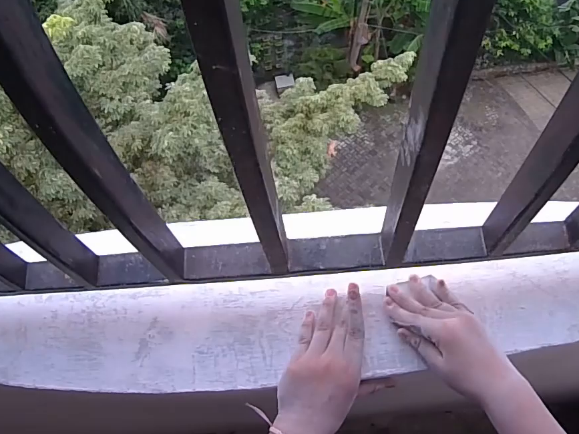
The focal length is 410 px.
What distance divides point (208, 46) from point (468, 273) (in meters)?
0.417

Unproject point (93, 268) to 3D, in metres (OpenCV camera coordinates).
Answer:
(-0.226, 0.058, 0.427)

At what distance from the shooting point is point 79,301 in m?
0.499

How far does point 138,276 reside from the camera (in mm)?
428

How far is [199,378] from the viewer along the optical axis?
17.07 inches

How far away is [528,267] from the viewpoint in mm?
459

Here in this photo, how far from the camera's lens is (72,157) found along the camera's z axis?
22.9 cm

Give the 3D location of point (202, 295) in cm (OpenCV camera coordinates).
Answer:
(-10.7, 9.5, 48.9)

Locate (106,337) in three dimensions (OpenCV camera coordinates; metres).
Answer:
(-0.236, 0.150, 0.467)

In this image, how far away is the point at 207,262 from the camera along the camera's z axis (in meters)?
0.429

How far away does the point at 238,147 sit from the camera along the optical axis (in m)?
0.229

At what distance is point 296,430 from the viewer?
0.381 m

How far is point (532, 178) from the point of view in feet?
0.956
